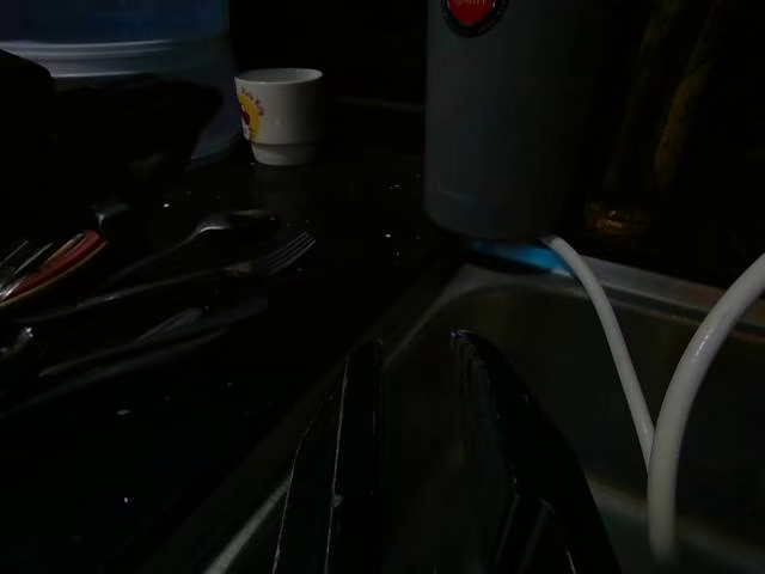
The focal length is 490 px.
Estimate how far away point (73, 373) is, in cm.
22.8
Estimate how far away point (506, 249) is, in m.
0.372
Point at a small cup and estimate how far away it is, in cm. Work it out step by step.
Position in the image: (280, 107)
Endpoints: (242, 116), (319, 116)
Apparent size = 319 − 242 = 77 px
Real size ≈ 7.4 cm
Distance from the camera = focal length × real size / apparent size = 490 × 7.4 / 77 = 47.1 cm
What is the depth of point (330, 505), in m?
0.065
